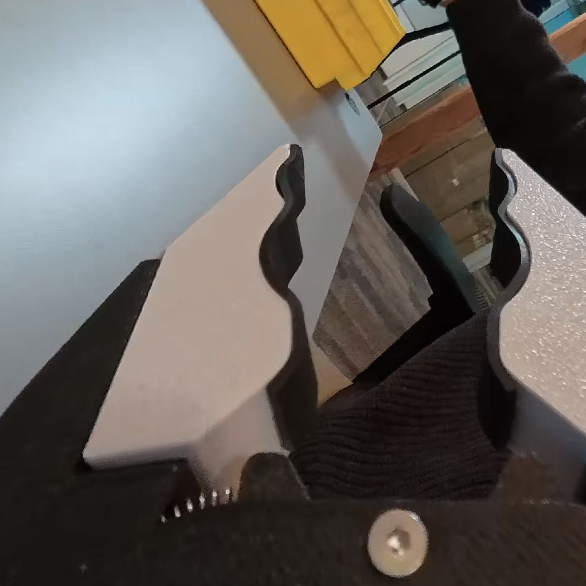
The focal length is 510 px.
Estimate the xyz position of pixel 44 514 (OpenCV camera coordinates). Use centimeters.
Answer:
(-2.5, 2.3, 6.9)

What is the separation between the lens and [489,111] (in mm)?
523

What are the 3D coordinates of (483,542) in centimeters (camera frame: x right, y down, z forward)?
(2.0, 2.4, 5.3)

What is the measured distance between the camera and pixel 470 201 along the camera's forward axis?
4442mm

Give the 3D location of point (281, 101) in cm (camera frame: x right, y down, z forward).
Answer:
(-0.7, -15.5, 39.1)

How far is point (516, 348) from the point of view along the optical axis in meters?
0.072

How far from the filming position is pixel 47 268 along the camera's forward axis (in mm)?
161

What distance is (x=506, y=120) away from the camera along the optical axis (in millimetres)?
504

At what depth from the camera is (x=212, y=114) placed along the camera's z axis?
0.285 meters

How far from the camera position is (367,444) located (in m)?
0.306

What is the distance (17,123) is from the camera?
17.4 centimetres

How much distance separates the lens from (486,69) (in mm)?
512
